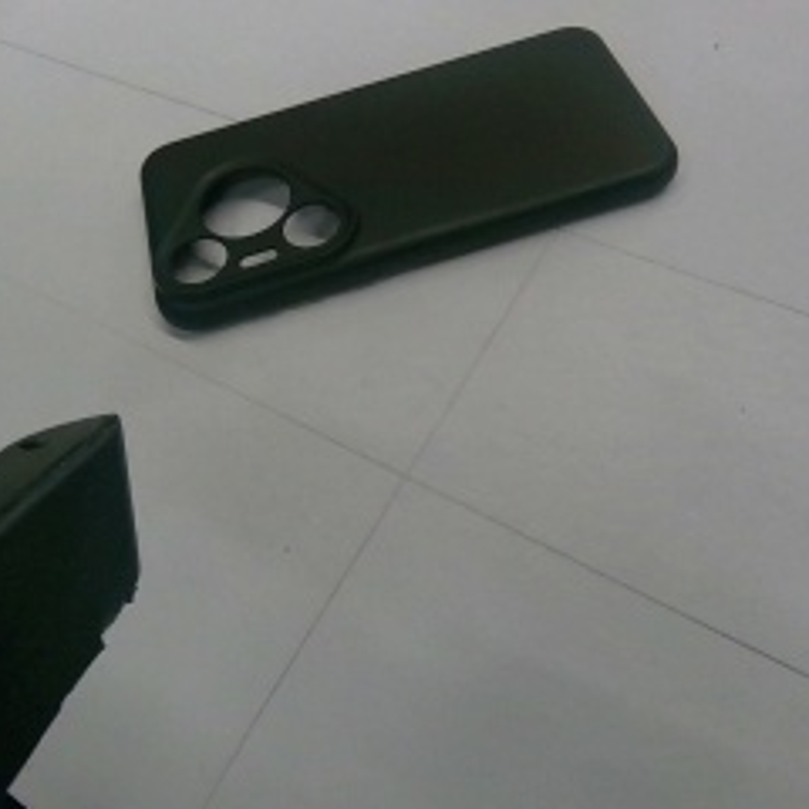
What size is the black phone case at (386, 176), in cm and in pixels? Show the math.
Real size: about 16.4 cm
Opposite edges: (152, 246), (643, 101)
Apparent size = sqrt((643 - 152)^2 + (246 - 101)^2) = 512 px
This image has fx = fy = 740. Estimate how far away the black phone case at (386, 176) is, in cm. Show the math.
Depth = focal length * real size / apparent size = 740 * 16.4 / 512 = 23.7 cm
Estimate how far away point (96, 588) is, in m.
0.083
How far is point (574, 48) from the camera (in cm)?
25.2
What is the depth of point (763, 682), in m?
0.160
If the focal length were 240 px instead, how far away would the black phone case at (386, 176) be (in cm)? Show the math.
Depth = focal length * real size / apparent size = 240 * 16.4 / 512 = 7.7 cm
